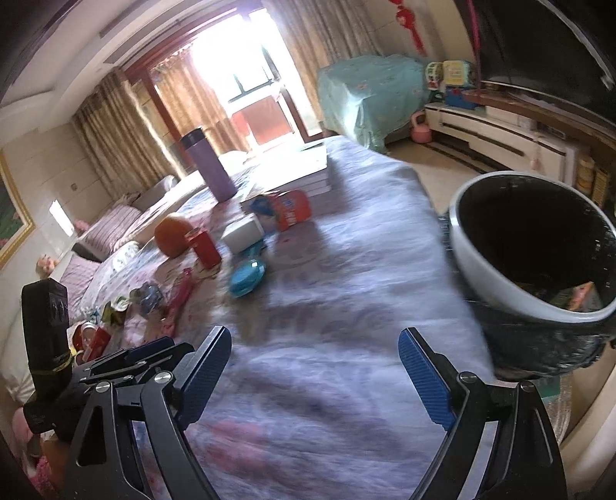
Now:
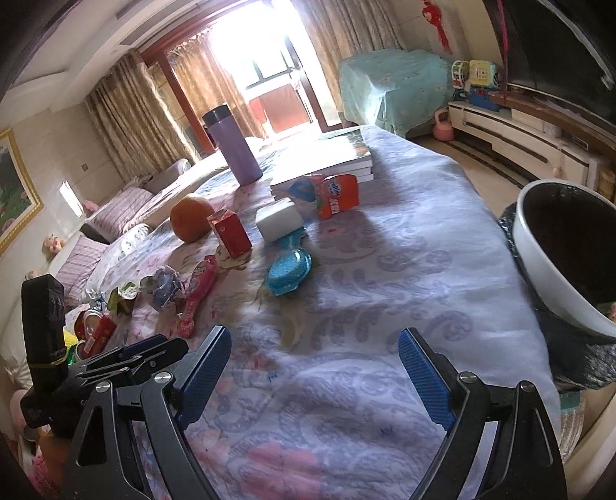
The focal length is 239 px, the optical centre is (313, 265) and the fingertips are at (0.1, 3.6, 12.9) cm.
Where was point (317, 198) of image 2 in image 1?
[275, 212]
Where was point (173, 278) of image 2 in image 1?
[157, 289]
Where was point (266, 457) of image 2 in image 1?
[224, 430]
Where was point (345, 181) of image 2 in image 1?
[296, 196]
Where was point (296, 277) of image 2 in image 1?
[251, 282]
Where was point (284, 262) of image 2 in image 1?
[242, 270]
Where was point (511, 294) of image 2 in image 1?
[438, 286]
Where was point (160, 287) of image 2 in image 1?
[146, 297]
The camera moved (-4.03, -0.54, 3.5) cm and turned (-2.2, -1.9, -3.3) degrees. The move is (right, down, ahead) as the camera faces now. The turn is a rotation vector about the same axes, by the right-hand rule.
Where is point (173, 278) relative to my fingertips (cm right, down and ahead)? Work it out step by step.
Same point in image 1: (157, 289)
Lens distortion: too large to triangulate
Estimated depth: about 26.2 cm
Right of the camera: about -17.5 cm
Down from the camera: about 1.6 cm
From the fingertips = (right, down, depth) - fingertips = (-17.5, 1.6, 26.2) - (0.1, 3.6, 12.9) = (-17.6, -2.0, 13.3) cm
Would closing now pinch that exact spot? no
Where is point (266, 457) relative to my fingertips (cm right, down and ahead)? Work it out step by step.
Same point in image 1: (224, 430)
Lens distortion: too large to triangulate
Estimated depth: about 11.5 cm
Right of the camera: about -3.1 cm
Down from the camera: about 12.4 cm
From the fingertips = (right, down, depth) - fingertips = (-3.1, 12.4, 11.5) - (0.1, 3.6, 12.9) = (-3.2, 8.8, -1.4) cm
Would closing now pinch that exact spot? no
